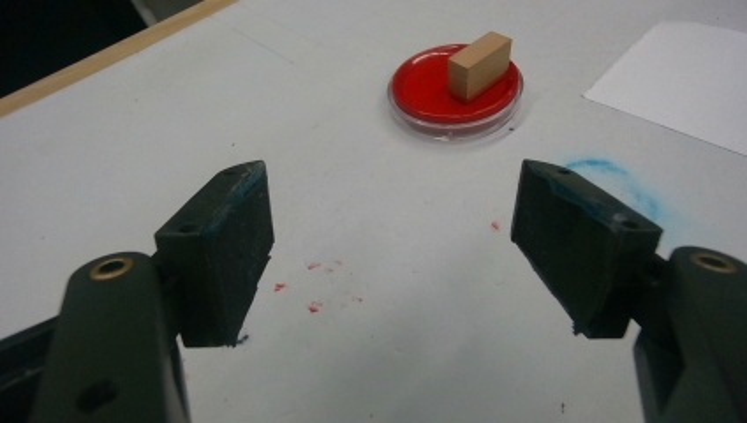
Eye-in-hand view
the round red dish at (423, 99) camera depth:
226 mm
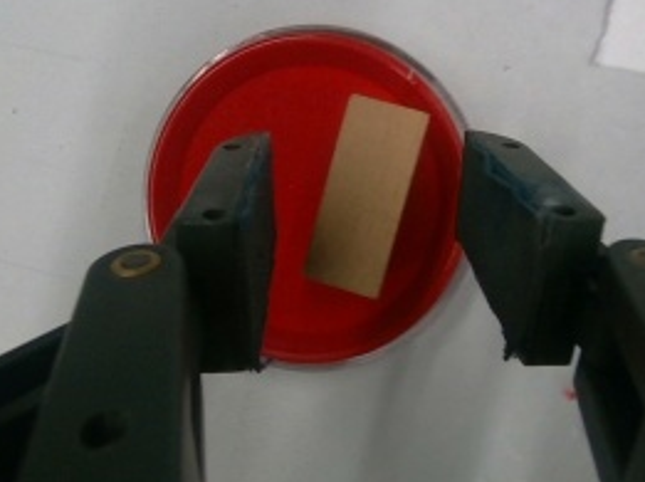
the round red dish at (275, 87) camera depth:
125 mm
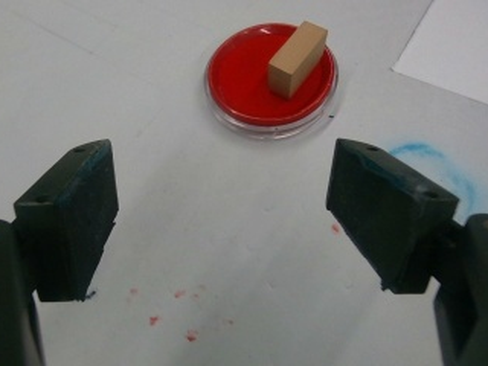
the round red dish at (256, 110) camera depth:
192 mm
